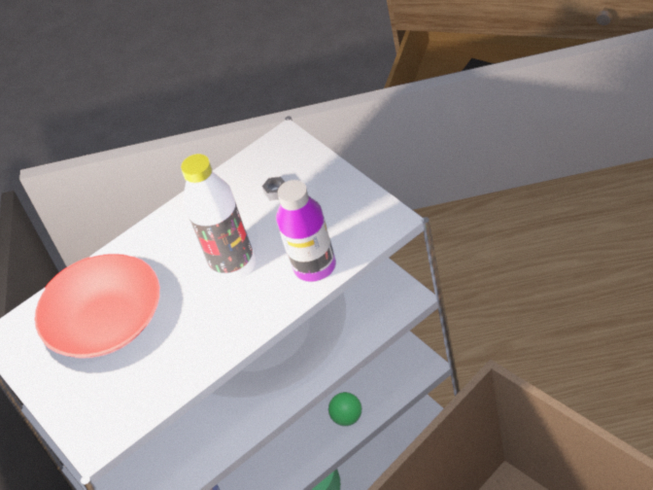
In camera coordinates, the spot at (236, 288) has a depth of one hundred thirty-four centimetres.
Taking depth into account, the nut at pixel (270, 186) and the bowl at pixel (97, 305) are twenty-four centimetres apart.
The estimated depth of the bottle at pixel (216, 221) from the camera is one hundred twenty-seven centimetres.
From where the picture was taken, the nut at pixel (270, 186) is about one hundred forty-two centimetres away.
